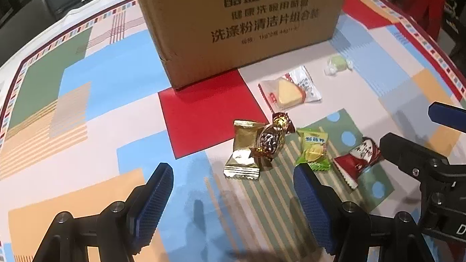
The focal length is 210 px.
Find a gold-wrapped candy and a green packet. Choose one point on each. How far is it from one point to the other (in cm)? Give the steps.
Gold-wrapped candy: pixel (240, 165), depth ~ 16.9 cm
Green packet: pixel (313, 141), depth ~ 17.1 cm
Gap in the image plane ~ 6.7 cm
Depth gap = 17.1 - 16.9 = 0.2 cm
Distance = sqrt(gap in the image plane**2 + depth gap**2) = sqrt(6.7**2 + 0.2**2) = 6.7 cm
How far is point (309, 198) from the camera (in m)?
0.090
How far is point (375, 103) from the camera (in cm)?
20.5
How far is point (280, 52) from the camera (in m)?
0.243
